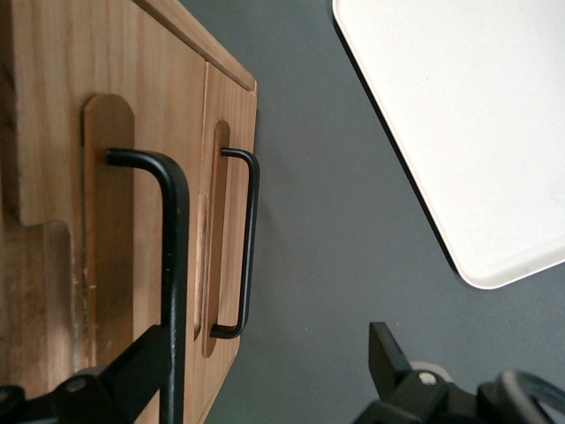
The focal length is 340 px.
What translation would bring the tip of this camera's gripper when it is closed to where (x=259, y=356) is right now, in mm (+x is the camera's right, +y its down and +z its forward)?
(-28, 143, 305)

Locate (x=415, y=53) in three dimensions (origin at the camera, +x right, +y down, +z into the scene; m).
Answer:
(0.140, -0.172, 0.367)

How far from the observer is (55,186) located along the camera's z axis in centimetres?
11.4

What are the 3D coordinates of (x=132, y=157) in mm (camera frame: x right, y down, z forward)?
(-60, -21, 133)

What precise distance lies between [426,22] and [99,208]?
37.7 cm

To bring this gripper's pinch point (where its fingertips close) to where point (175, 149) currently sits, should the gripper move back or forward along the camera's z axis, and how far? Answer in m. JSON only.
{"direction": "forward", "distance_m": 0.042}

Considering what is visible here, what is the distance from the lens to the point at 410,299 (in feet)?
1.367

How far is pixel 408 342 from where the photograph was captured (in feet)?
1.399

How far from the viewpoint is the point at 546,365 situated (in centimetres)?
40.7

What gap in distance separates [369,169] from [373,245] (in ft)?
0.301

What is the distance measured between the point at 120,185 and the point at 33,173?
40 mm

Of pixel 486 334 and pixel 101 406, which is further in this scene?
pixel 486 334

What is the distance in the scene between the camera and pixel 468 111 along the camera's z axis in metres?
0.370

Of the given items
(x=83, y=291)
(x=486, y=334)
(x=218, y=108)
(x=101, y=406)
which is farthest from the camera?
(x=486, y=334)

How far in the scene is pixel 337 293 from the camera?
42.9 centimetres

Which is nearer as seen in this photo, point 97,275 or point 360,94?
point 97,275

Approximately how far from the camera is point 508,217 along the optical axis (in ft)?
1.256

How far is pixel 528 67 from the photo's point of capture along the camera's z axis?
1.164ft

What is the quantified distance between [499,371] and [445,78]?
35.8 centimetres

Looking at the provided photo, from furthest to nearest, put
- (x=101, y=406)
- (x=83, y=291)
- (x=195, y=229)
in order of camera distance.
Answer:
(x=195, y=229)
(x=83, y=291)
(x=101, y=406)

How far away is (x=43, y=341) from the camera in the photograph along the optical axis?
0.118 meters

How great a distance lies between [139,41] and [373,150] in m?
0.292

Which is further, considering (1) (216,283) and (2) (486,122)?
(2) (486,122)

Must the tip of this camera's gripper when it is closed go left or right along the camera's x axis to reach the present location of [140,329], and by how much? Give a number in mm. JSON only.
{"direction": "left", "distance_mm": 65}

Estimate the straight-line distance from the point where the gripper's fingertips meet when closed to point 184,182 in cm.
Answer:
7.5

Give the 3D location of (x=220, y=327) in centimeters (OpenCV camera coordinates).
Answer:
(-6.2, 10.8, 31.7)
